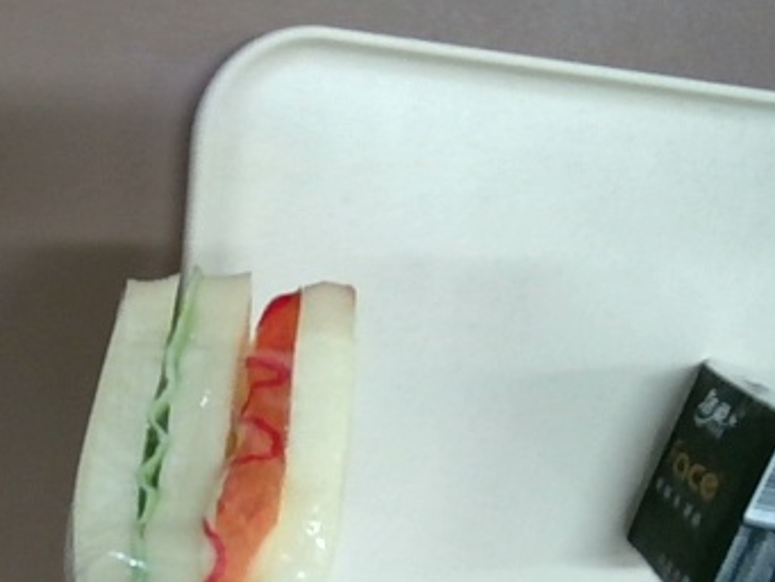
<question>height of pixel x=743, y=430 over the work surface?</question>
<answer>Approximately 3.7 centimeters</answer>
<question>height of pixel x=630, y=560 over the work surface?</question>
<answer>Approximately 0.0 centimeters</answer>
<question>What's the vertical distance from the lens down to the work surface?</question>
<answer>Approximately 28.5 centimeters</answer>
